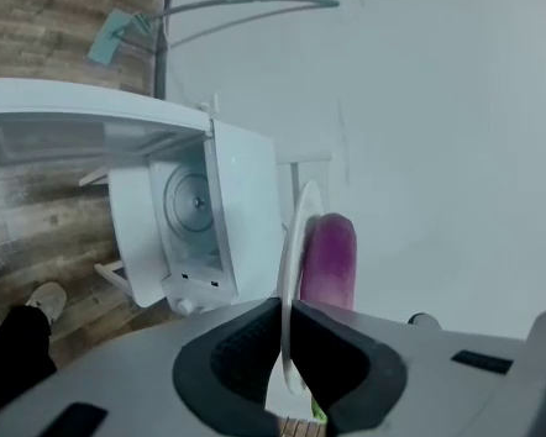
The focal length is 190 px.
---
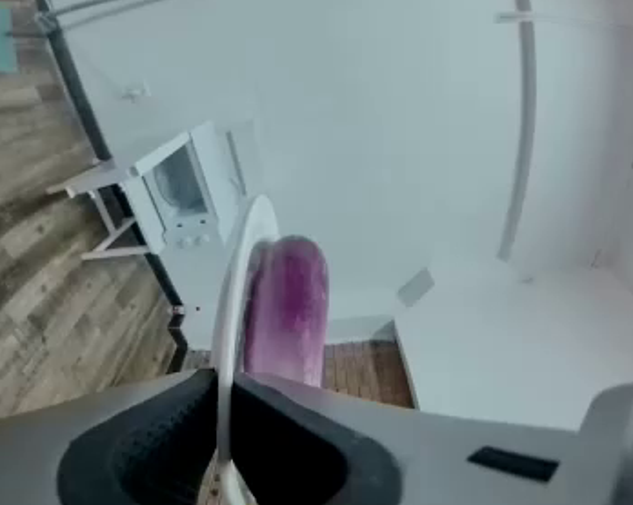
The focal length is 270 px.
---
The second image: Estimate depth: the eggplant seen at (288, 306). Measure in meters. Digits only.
0.129
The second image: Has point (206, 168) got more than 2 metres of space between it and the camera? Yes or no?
No
